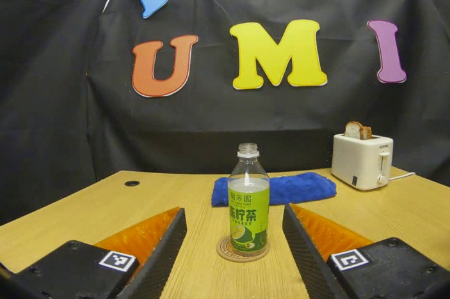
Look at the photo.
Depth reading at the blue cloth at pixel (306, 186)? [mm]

472 millimeters.

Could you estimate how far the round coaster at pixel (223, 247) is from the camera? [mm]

269 millimeters.

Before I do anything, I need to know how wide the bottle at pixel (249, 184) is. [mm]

51 millimeters.

